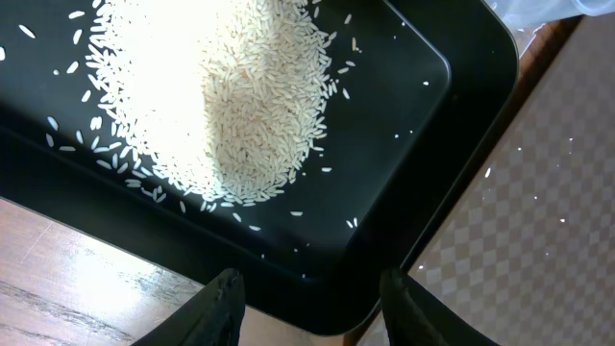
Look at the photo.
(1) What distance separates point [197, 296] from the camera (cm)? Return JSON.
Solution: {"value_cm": 7.2}
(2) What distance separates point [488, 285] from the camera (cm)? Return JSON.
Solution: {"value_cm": 24.5}
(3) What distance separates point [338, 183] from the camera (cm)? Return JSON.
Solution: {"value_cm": 19.3}
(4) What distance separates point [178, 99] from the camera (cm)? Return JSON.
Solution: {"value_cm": 15.8}
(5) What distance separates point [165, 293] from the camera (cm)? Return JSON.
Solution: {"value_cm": 17.7}
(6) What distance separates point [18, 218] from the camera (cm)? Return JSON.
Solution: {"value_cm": 15.0}
